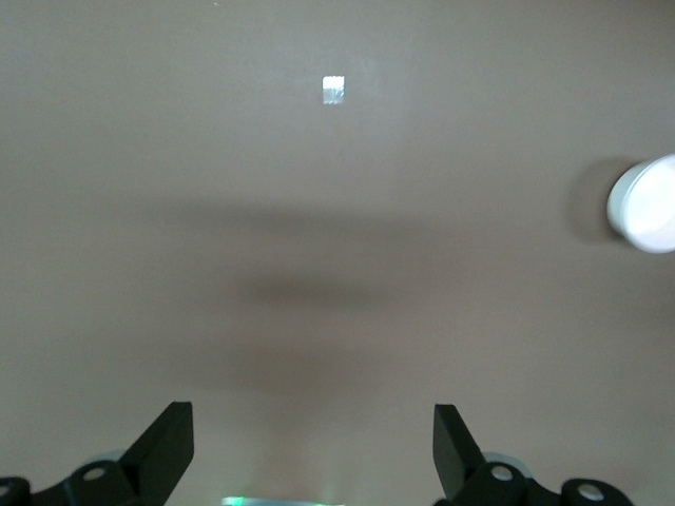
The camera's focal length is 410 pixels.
Q1. Estimate the distance that separates the table @ (311, 436) and the spot at pixel (299, 436). Measure in inches. Leave out the unit.
A1. 0.8

Q2. What's the camera depth reading for the table @ (311, 436)? Measure in inches. Leave out the unit.
A2. 25.4

Q3. What's the distance to the spot at pixel (416, 30) from the camera position? Measure in inches. Leave out the unit.
A3. 18.8

Q4. depth of the spot at pixel (359, 144)
Measure in inches. Leave out the unit.
A4. 20.3

Q5. For this image, determine the depth of the spot at pixel (566, 27). Measure in inches. Leave out the unit.
A5. 19.0

Q6. Give the depth of the spot at pixel (296, 205) relative to the camera. Measure in inches. Leave out the unit.
A6. 21.1

Q7. Report the depth value at the spot at pixel (196, 372). Measure in inches. Leave out the unit.
A7. 23.8

